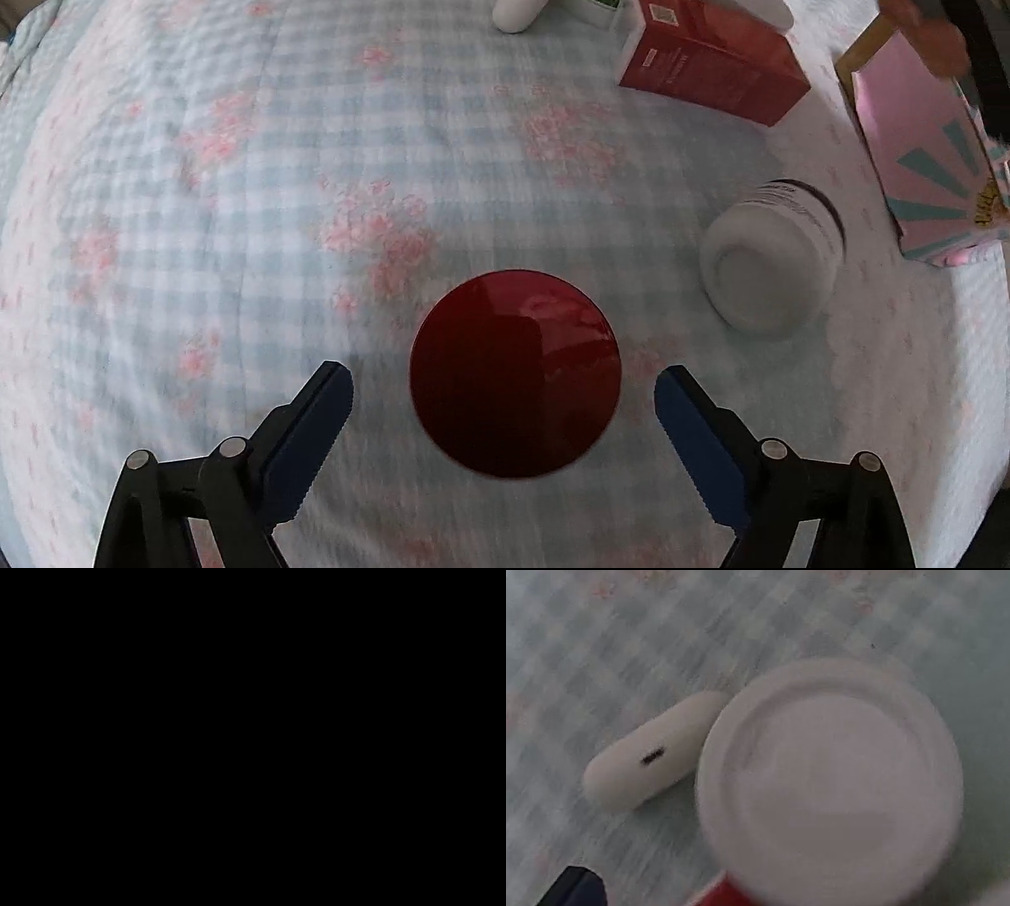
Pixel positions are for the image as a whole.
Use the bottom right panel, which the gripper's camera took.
[request] How wide does the hand have to open to take the white-lidded jar at (830, 803), in cm?
[reply] Roughly 6.7 cm.
